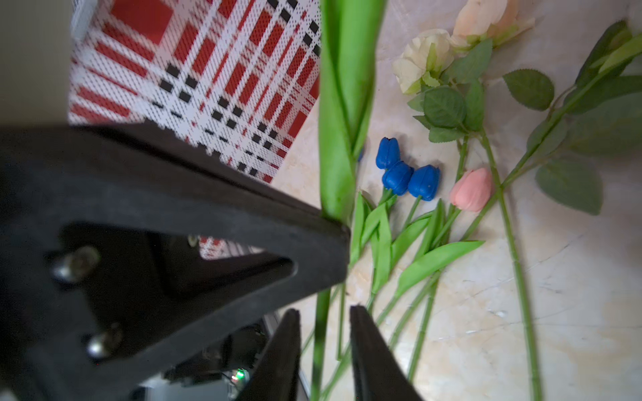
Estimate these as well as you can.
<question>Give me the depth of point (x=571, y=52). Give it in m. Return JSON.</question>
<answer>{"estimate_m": 0.233}</answer>
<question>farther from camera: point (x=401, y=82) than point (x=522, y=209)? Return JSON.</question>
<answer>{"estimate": true}</answer>
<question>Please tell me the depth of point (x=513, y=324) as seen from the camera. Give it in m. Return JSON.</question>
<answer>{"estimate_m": 0.202}</answer>
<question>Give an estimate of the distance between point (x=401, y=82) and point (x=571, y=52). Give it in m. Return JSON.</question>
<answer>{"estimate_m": 0.186}</answer>
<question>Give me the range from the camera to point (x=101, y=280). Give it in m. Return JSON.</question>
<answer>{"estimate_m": 0.055}</answer>
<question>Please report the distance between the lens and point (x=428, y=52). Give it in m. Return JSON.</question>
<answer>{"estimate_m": 0.312}</answer>
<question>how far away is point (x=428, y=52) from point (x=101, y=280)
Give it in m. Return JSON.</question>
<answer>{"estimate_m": 0.385}</answer>
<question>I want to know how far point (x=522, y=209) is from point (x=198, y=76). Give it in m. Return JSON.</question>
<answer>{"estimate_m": 0.572}</answer>
